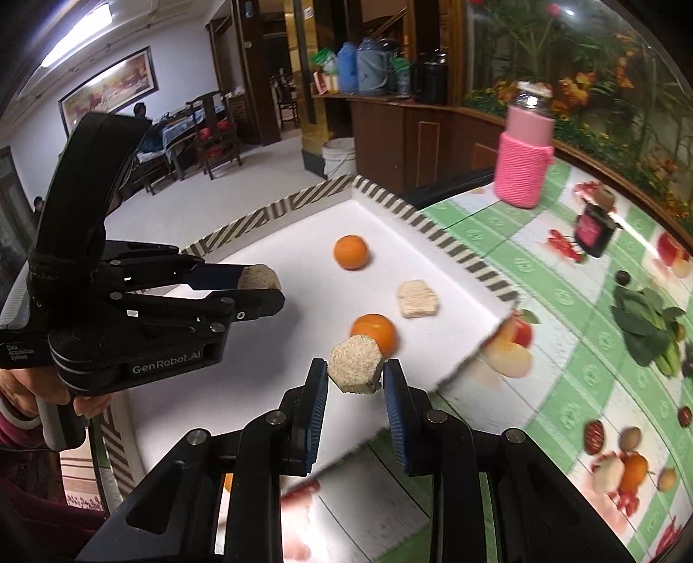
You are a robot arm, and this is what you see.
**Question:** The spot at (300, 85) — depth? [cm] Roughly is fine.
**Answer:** 158 cm.

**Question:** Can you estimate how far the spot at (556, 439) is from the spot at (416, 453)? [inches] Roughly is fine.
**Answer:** 6 in.

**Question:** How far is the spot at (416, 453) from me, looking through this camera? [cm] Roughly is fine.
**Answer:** 6 cm.

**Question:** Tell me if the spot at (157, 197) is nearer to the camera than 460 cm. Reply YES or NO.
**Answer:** YES.

